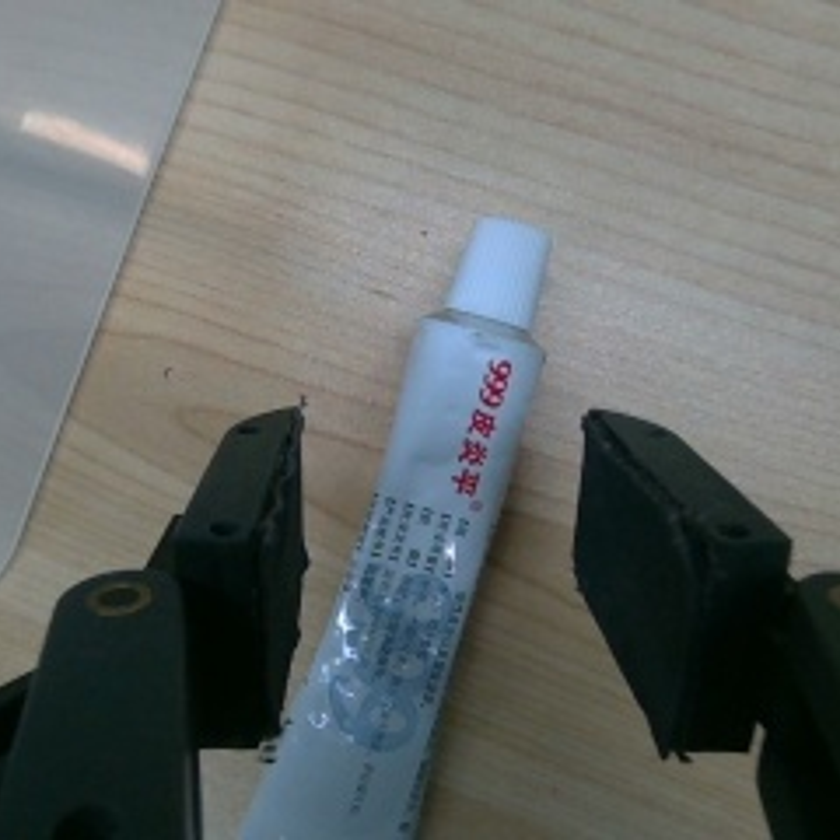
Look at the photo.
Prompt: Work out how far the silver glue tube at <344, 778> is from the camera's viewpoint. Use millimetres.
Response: roughly 126 millimetres

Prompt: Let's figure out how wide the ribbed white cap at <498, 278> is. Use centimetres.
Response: roughly 1.3 centimetres

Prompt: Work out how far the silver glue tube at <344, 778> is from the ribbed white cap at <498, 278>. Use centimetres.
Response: roughly 8.7 centimetres

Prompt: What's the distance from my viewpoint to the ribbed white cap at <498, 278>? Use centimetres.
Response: roughly 12.3 centimetres

